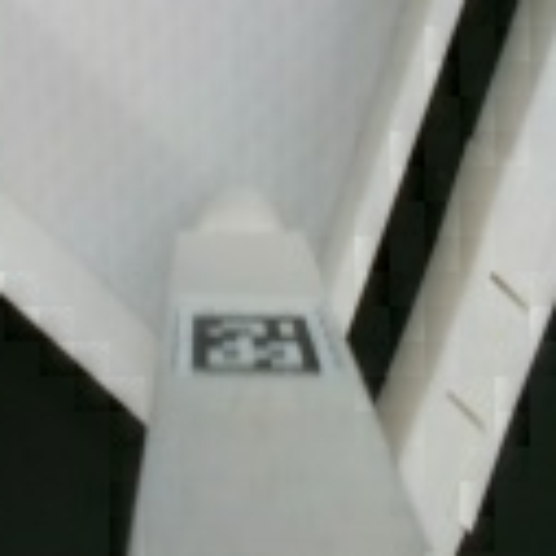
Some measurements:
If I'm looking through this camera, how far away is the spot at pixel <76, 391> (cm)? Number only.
20.6
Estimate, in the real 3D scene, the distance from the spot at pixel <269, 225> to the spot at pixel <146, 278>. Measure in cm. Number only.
3.8
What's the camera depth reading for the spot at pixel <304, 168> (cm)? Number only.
20.0
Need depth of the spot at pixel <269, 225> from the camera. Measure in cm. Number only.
19.5
